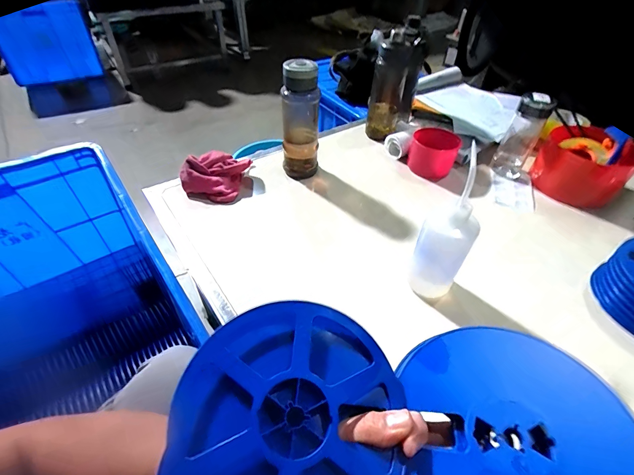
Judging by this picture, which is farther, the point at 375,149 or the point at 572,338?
the point at 375,149

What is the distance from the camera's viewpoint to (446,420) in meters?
0.276

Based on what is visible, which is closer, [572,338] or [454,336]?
[454,336]

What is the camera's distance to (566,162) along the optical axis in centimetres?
66.6

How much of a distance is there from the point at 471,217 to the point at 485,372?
8.40 inches

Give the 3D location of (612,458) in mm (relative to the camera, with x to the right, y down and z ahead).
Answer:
(202, 152, 224)

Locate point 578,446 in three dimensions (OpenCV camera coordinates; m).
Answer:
(0.186, 0.148, 0.232)

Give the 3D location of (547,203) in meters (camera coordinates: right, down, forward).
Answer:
(0.491, -0.073, 0.697)

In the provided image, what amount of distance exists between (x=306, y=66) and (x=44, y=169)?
61.3 centimetres

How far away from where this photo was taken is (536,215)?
2.208 feet

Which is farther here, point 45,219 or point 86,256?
point 86,256

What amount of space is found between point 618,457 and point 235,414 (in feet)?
0.875

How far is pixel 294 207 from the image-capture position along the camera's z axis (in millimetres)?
738

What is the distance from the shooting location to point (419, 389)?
0.889ft

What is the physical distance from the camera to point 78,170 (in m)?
0.778

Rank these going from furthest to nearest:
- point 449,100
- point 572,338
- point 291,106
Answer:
point 449,100
point 291,106
point 572,338

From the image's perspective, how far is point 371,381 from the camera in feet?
0.861

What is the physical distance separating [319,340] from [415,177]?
1.999ft

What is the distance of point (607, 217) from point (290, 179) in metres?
0.665

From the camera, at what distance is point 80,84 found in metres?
1.973

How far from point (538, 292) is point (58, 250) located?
3.723ft

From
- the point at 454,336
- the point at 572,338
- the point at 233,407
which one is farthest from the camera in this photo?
the point at 572,338

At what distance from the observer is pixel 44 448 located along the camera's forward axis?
0.916ft
